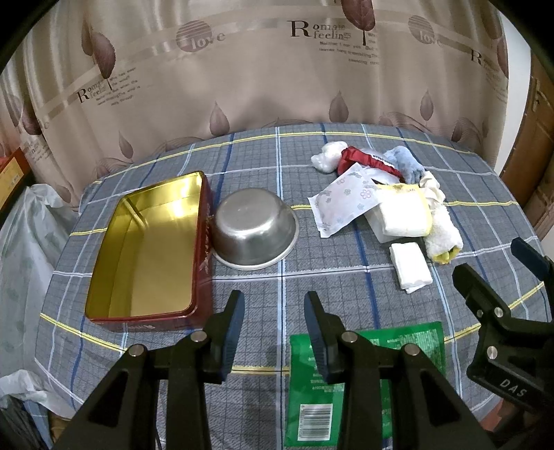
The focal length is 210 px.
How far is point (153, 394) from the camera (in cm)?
5.4
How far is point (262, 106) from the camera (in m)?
0.412
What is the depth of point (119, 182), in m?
0.442
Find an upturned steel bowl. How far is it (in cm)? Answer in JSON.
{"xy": [255, 227], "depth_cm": 24.8}
